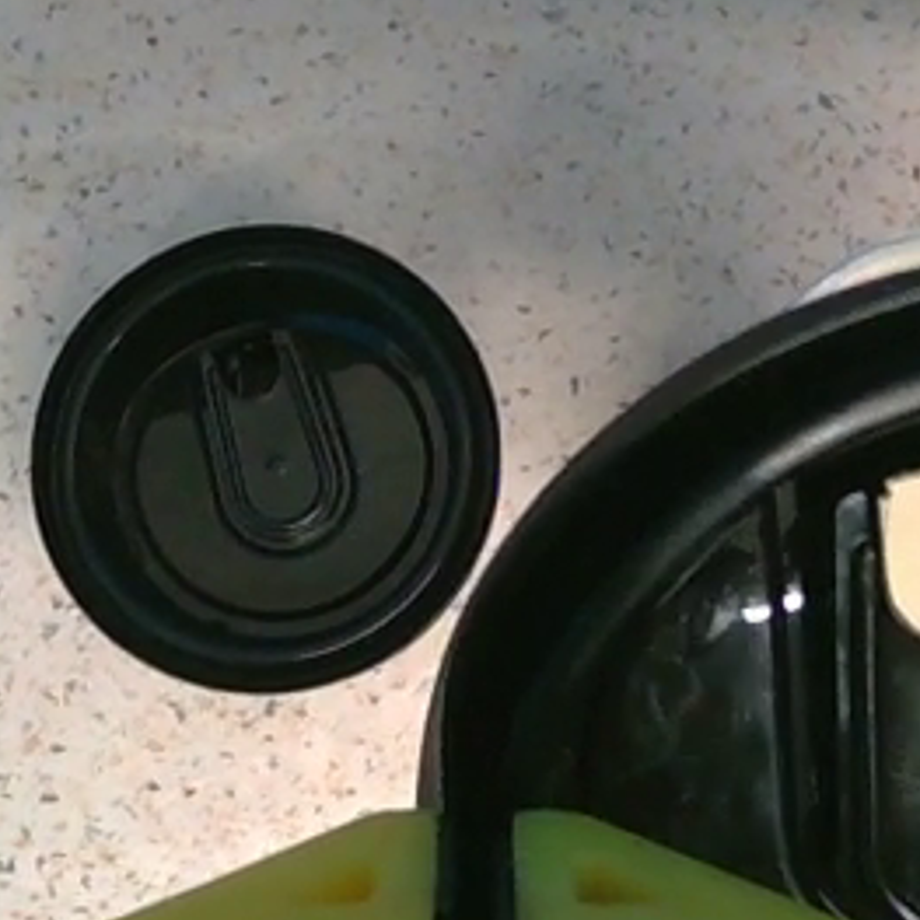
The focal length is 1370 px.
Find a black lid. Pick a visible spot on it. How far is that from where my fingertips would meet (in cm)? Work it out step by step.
Where the fingertips would meet: at (476, 883), depth ≈ 9.3 cm
Black lid: at (267, 418), depth ≈ 27.5 cm
Forward = object depth - fingertip depth = 27.5 - 9.3 = 18.2 cm
Right of the fingertips ≈ -4.0 cm
Down from the fingertips ≈ -2.7 cm
Straight-line distance = √(forward² + right² + down²) = √(18.2² + (-4.0)² + (-2.7)²) = 18.8 cm
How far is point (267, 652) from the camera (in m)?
0.26
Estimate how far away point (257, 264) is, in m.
0.27
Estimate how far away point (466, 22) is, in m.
0.33
